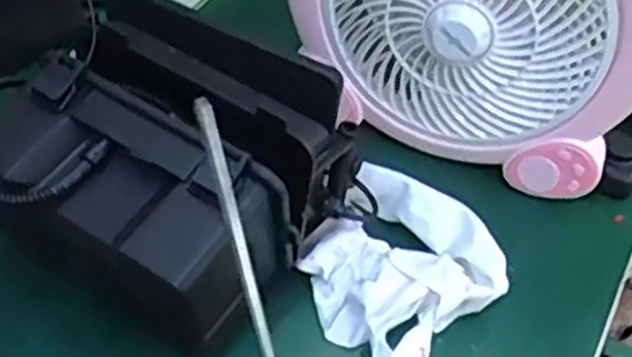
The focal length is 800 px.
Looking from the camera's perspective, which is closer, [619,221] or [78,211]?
[78,211]

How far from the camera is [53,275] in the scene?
1.576 ft

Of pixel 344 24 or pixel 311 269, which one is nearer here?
pixel 311 269

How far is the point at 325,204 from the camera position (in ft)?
1.588

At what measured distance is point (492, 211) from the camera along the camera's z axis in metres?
0.532

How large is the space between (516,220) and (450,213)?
0.184 feet

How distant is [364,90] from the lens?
1.834 ft

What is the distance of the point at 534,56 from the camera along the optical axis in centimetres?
48.9

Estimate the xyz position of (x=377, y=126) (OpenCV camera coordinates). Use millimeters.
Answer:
(45, -38, 581)

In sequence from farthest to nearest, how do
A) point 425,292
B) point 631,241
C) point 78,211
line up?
point 631,241 > point 425,292 > point 78,211

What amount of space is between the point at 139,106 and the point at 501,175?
0.262 meters

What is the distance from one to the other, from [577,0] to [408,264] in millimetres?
187

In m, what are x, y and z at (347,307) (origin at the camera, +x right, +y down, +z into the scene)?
(0.020, 0.079, 0.487)

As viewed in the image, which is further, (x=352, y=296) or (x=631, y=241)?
(x=631, y=241)

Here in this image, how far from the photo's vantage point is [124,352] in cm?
48.3

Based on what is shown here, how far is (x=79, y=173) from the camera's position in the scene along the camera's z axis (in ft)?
1.397

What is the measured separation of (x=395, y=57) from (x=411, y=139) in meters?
0.068

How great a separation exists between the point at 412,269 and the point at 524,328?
81 millimetres

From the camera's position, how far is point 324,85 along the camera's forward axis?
0.461m

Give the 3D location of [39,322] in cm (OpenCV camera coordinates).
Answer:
(-16.8, 8.8, 49.1)

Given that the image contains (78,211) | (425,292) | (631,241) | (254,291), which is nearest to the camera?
(254,291)

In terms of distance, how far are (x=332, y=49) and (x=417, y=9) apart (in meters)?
0.074

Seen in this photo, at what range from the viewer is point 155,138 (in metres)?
0.430
